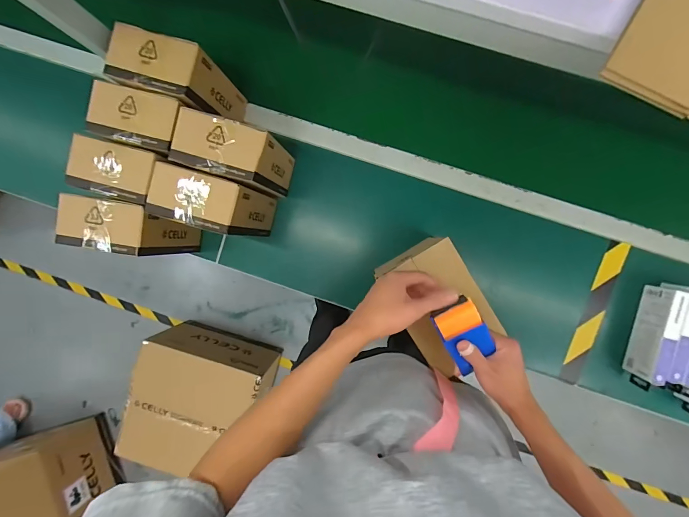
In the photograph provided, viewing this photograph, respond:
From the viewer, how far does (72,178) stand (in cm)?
54.5

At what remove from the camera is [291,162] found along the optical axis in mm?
697

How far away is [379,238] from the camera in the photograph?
3.318 feet

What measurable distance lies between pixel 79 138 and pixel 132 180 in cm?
10.5

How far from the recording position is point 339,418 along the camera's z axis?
42.0cm

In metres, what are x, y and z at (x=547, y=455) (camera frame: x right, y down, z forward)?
(0.249, 0.241, 0.425)

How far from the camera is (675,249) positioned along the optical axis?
0.679m

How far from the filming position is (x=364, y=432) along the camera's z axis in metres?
0.396

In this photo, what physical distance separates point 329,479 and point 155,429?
4.343 ft

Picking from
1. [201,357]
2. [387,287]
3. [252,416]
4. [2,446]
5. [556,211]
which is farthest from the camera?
[2,446]

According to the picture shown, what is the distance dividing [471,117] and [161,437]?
1537 millimetres

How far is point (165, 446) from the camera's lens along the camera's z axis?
134.8 centimetres

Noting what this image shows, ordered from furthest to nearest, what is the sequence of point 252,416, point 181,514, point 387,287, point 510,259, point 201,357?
point 201,357 → point 510,259 → point 387,287 → point 252,416 → point 181,514

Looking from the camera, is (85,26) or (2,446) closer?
(85,26)

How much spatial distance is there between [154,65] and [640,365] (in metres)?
0.997

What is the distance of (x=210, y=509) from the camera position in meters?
0.309

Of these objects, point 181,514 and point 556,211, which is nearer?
point 181,514

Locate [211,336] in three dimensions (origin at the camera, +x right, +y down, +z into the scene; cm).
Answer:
(-55.6, 32.4, 144.3)

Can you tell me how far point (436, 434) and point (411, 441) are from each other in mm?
31

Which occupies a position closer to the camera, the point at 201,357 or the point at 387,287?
the point at 387,287

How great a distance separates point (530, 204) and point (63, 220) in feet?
2.750

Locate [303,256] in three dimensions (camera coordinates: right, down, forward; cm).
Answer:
(-11.0, -0.4, 93.8)

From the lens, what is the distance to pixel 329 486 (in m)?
0.298
